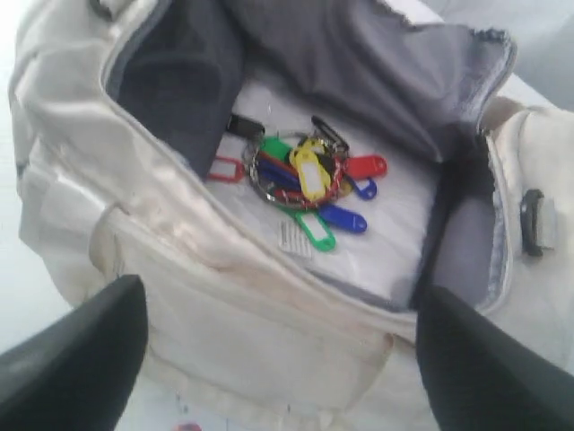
Operator: What is the distance between the camera and the key tags near (309, 180) (cm)?
Robot: Around 39.9 centimeters.
Operator: What's the depth to point (563, 373) (cm)?
Robot: Around 7.9 centimeters.
Operator: Find which of point (470, 137) and point (532, 233) lies farther from the camera.
Robot: Point (470, 137).
Operator: Which is closer: point (112, 100), point (25, 375)?
Robot: Point (25, 375).
Operator: How distant is the key tags near (309, 180) from point (563, 373) (cm)?
Robot: Around 32.4 centimeters.
Operator: Check the photo: how much farther is point (300, 197) than point (447, 305) (cm)?
Robot: Around 29.1 centimeters.
